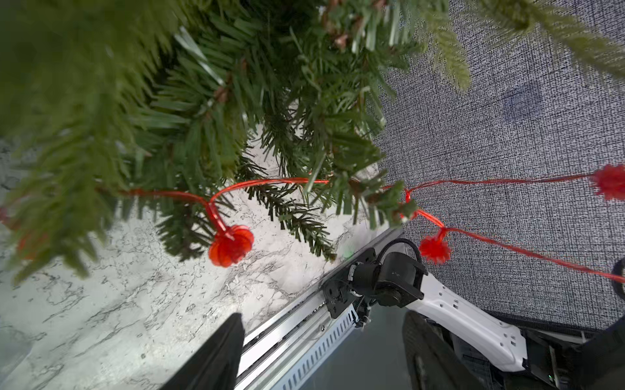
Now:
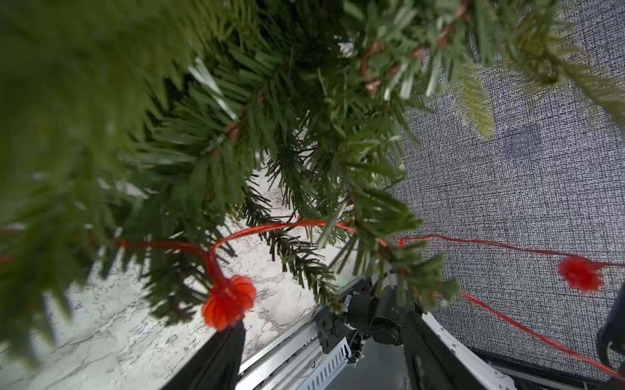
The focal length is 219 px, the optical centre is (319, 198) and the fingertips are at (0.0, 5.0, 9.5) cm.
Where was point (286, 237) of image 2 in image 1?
[282, 199]
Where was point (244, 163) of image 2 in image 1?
[236, 129]
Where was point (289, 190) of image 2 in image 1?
[284, 160]
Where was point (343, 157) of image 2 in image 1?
[320, 110]
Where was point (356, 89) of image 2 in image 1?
[327, 45]
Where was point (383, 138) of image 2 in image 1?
[357, 89]
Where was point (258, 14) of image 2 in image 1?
out of view
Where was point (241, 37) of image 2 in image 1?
[221, 6]
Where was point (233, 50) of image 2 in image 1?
[214, 19]
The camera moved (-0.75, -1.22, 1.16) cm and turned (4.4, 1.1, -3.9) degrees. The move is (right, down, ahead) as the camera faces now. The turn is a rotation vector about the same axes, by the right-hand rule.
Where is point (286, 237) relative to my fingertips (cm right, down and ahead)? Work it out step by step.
In image 1: (282, 199)
Lens distortion: small, but non-square pixels can throw off triangulation
Depth by eye ≈ 13.7 cm
Right of the camera = (x − centre x) × depth / focal length = (286 − 319) × 13.7 / 219 = -2.1 cm
Down from the camera = (y − centre y) × depth / focal length = (237 − 198) × 13.7 / 219 = 2.4 cm
From the fingertips = (right, down, depth) − fingertips = (-2.1, 2.4, 13.7) − (0.0, 5.0, 9.5) = (-2.1, -2.6, 4.2) cm
If I closed now, would that point be between the fingertips? no
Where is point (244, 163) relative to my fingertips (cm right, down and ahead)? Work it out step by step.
In image 1: (236, 129)
Lens distortion: small, but non-square pixels can throw off triangulation
Depth by eye ≈ 8.9 cm
Right of the camera = (x − centre x) × depth / focal length = (244 − 319) × 8.9 / 219 = -3.0 cm
Down from the camera = (y − centre y) × depth / focal length = (163 − 198) × 8.9 / 219 = -1.4 cm
From the fingertips = (right, down, depth) − fingertips = (-3.0, -1.4, 8.9) − (0.0, 5.0, 9.5) = (-3.0, -6.4, -0.6) cm
If I closed now, would that point be between the fingertips? no
